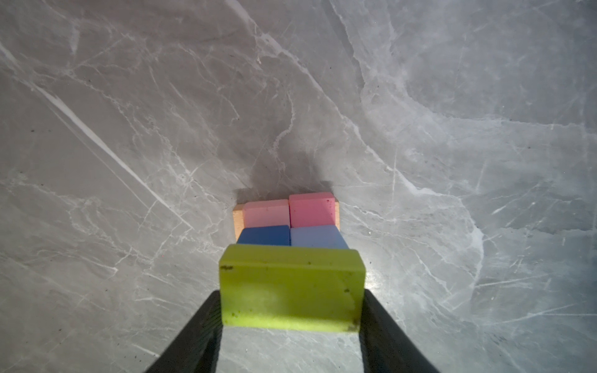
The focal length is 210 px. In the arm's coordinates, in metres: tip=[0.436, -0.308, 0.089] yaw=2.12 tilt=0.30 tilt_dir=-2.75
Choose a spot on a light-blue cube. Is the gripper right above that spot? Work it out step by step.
Light-blue cube: pixel (320, 236)
Where the gripper would land: (289, 304)
Gap right in the image ≈ 0.020 m
Gap up in the image ≈ 0.017 m
Image right, in the arm's axes = (cos(yaw), sin(yaw)) = (cos(2.12), sin(2.12)) = (-0.522, 0.853)
Image up, in the arm's axes = (-sin(yaw), cos(yaw)) = (-0.853, -0.522)
Move = gap right · image right + gap up · image up = 0.020 · (-0.522, 0.853) + 0.017 · (-0.853, -0.522) = (-0.025, 0.008) m
Goal = tip + move = (0.436, -0.308) + (-0.025, 0.008) = (0.411, -0.300) m
Distance to move = √((-0.025)² + 0.008²) = 0.026 m
Lined up (within 0.02 m)? 0.026 ≥ 0.02, so no
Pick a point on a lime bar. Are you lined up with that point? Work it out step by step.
Lime bar: pixel (284, 286)
Where the gripper would land: (289, 304)
Gap right in the image ≈ -0.002 m
Gap up in the image ≈ 0.012 m
Image right, in the arm's axes = (cos(yaw), sin(yaw)) = (cos(2.12), sin(2.12)) = (-0.522, 0.853)
Image up, in the arm's axes = (-sin(yaw), cos(yaw)) = (-0.853, -0.522)
Move = gap right · image right + gap up · image up = -0.002 · (-0.522, 0.853) + 0.012 · (-0.853, -0.522) = (-0.009, -0.008) m
Goal = tip + move = (0.436, -0.308) + (-0.009, -0.008) = (0.427, -0.316) m
Distance to move = √((-0.009)² + (-0.008)²) = 0.012 m
Lined up (within 0.02 m)? 0.012 < 0.02, so yes
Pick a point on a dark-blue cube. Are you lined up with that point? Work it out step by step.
Dark-blue cube: pixel (274, 235)
Where the gripper would land: (289, 304)
Gap right in the image ≈ -0.007 m
Gap up in the image ≈ 0.017 m
Image right, in the arm's axes = (cos(yaw), sin(yaw)) = (cos(2.12), sin(2.12)) = (-0.522, 0.853)
Image up, in the arm's axes = (-sin(yaw), cos(yaw)) = (-0.853, -0.522)
Move = gap right · image right + gap up · image up = -0.007 · (-0.522, 0.853) + 0.017 · (-0.853, -0.522) = (-0.011, -0.015) m
Goal = tip + move = (0.436, -0.308) + (-0.011, -0.015) = (0.425, -0.323) m
Distance to move = √((-0.011)² + (-0.015)²) = 0.019 m
Lined up (within 0.02 m)? 0.019 < 0.02, so yes
